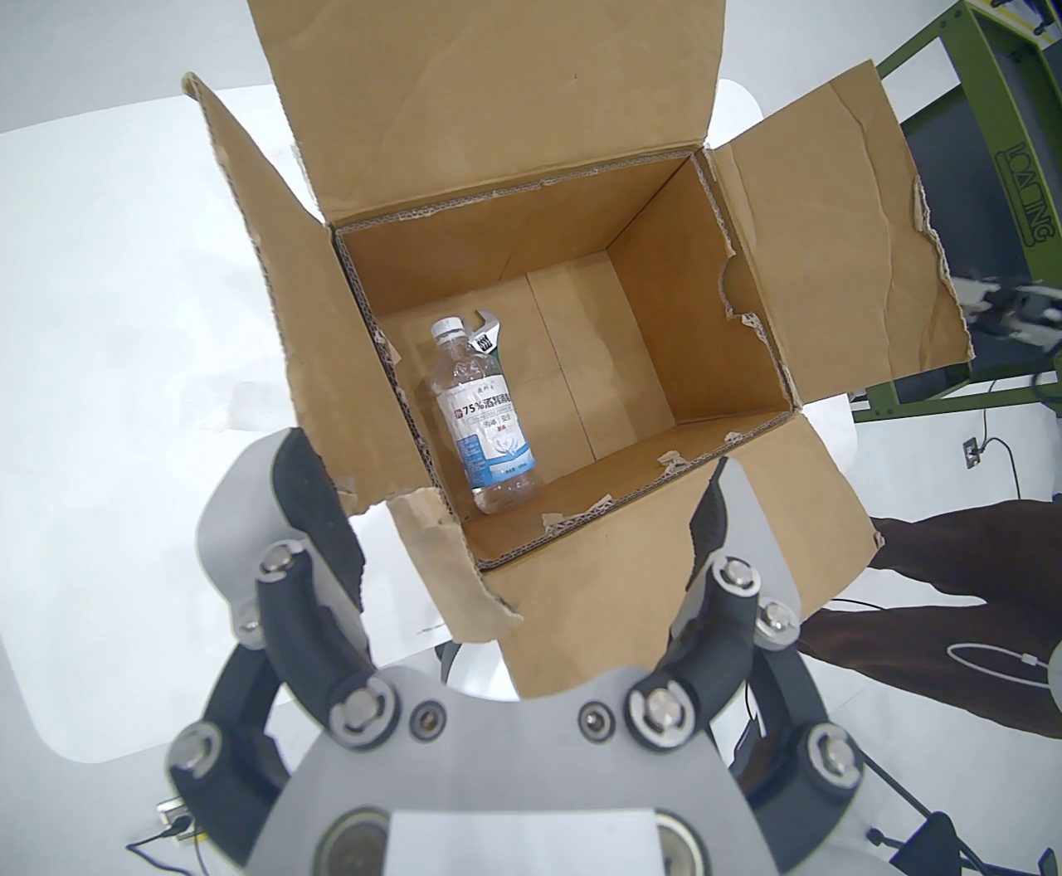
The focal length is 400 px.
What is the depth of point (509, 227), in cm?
32.0
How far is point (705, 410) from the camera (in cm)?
42.1
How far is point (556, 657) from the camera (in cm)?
23.2
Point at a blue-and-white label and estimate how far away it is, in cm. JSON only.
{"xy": [481, 415], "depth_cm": 34.7}
